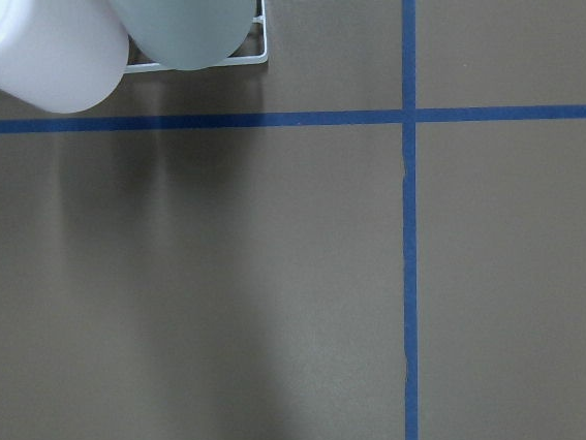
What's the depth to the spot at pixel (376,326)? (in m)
Approx. 0.363 m
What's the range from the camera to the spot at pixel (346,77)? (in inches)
Approx. 13.7 in
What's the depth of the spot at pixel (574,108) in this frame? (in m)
Approx. 0.349 m
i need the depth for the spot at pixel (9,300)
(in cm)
Approx. 36.5 cm
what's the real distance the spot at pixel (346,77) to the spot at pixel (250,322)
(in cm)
Approx. 19.7 cm
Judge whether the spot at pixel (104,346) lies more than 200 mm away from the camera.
Yes
